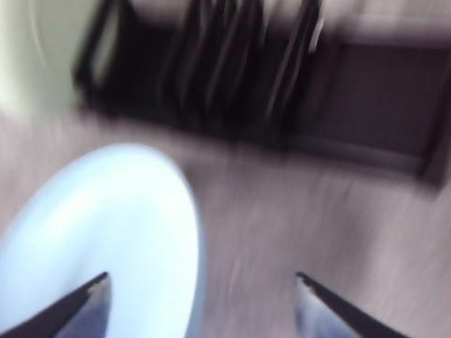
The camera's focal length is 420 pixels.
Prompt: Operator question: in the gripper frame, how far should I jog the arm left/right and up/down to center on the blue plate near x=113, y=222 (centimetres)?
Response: 7.4cm to the left / 6.9cm down.

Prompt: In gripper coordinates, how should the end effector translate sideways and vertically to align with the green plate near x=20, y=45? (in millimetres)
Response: 138mm to the left / 67mm up.

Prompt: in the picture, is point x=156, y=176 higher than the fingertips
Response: Yes.

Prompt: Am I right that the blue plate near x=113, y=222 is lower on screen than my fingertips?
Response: No.

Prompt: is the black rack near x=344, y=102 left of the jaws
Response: No.

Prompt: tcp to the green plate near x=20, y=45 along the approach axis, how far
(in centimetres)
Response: ~22.7cm.

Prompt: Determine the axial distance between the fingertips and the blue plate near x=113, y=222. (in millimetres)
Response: ~202mm.

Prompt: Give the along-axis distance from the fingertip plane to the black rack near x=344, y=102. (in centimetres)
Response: ~23.6cm.

